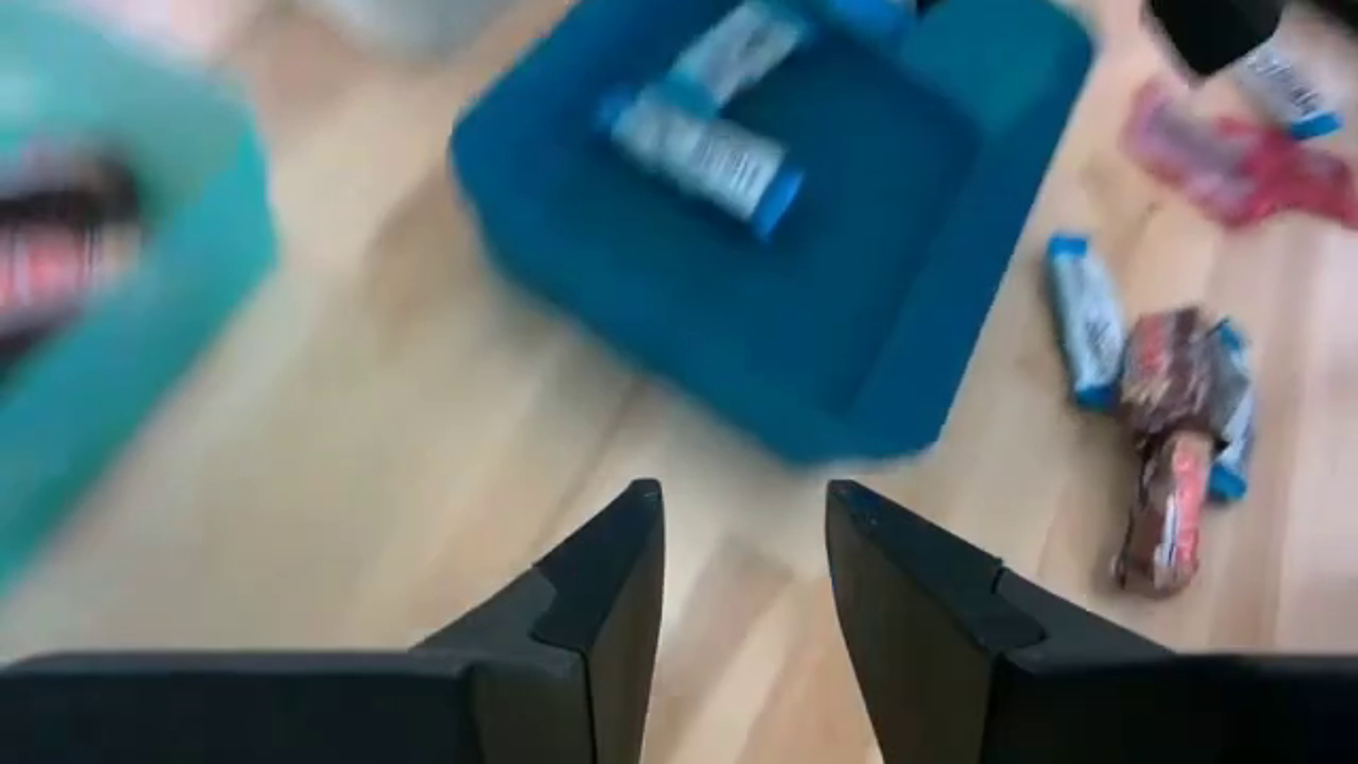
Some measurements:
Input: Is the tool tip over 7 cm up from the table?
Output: yes
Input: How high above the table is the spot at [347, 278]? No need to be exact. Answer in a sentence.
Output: Its height is 0 cm.
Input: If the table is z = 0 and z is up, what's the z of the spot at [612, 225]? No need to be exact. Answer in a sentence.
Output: Its height is 0 cm.
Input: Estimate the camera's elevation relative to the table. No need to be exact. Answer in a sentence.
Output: It's 26 cm up.
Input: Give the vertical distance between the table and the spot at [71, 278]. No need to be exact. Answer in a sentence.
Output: It's 3 cm up.
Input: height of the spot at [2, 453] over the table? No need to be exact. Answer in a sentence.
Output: It's 5 cm up.
